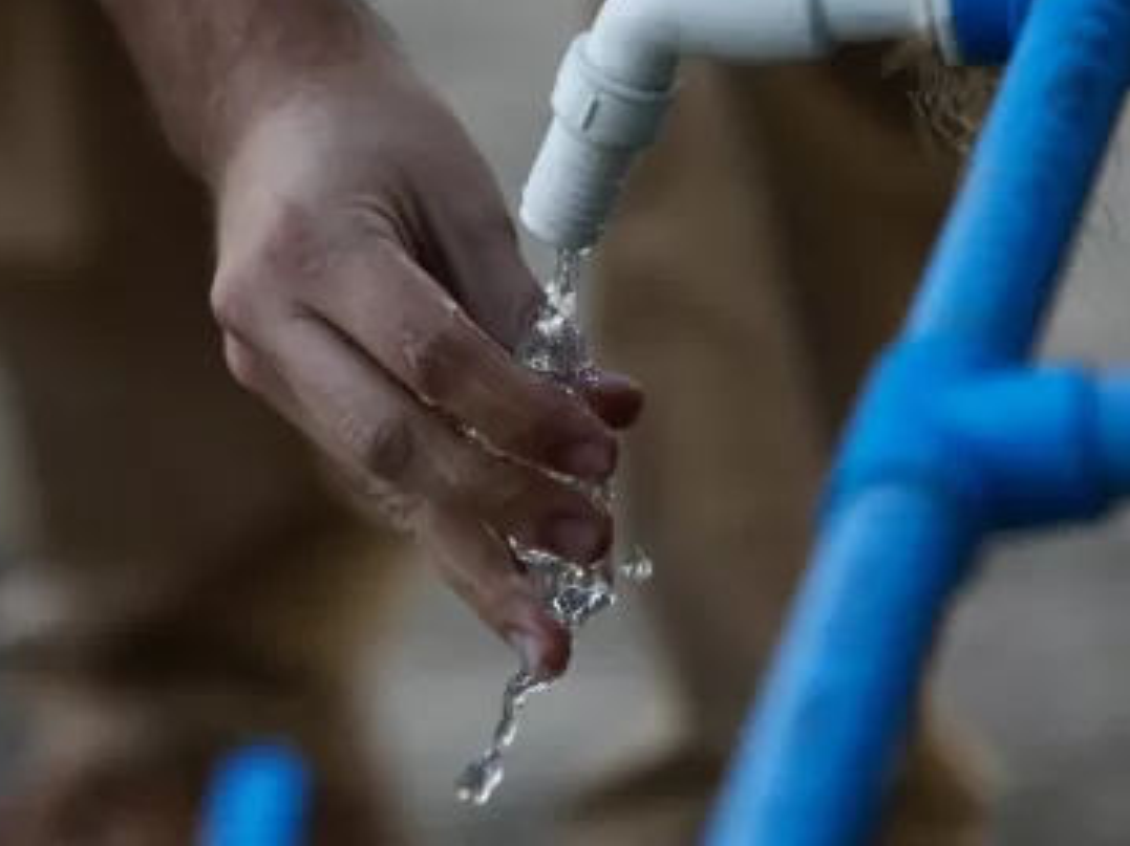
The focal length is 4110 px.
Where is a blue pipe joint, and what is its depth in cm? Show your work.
Pixel: (977, 441)
Edge pixels: (848, 426), (1106, 463)
Apparent span = sqrt((1106 - 848)^2 + (463 - 426)^2) = 261 px
Real span: about 5.1 cm
Distance = focal length * real span / apparent span = 4110 * 5.1 / 261 = 80.3 cm
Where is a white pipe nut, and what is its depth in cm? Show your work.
Pixel: (587, 149)
Edge pixels: (552, 243), (615, 80)
Apparent span = sqrt((615 - 552)^2 + (243 - 80)^2) = 175 px
Real span: about 4.3 cm
Distance = focal length * real span / apparent span = 4110 * 4.3 / 175 = 101.0 cm
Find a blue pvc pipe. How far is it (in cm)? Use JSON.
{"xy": [1033, 168], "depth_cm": 88.3}
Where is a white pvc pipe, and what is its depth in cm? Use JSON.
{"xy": [712, 29], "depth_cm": 98.5}
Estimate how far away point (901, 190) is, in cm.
146.9
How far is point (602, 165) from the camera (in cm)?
100.9
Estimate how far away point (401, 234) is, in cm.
107.3
